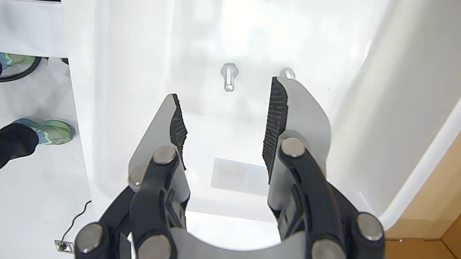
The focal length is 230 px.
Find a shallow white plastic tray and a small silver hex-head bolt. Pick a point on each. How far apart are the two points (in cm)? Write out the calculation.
Shallow white plastic tray: pixel (356, 45), depth ≈ 19.8 cm
Small silver hex-head bolt: pixel (228, 76), depth ≈ 19.9 cm
Difference in the image plane ≈ 11.5 cm
Depth difference = 19.9 - 19.8 = 0.1 cm
Straight-line distance = sqrt(difference in the image plane^2 + depth difference^2) = sqrt(11.5^2 + 0.1^2) = 11.5 cm
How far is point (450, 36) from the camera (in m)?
0.133
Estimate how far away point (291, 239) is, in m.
0.062
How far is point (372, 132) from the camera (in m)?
0.203
